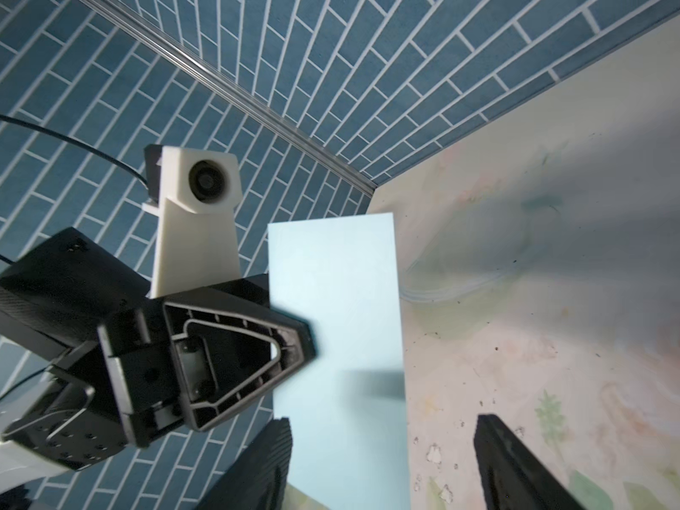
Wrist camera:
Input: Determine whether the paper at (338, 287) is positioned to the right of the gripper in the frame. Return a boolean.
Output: False
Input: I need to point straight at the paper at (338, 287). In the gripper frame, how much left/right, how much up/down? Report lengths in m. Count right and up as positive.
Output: (-0.016, 0.027)
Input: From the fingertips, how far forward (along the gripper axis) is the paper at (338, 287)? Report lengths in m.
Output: 0.039
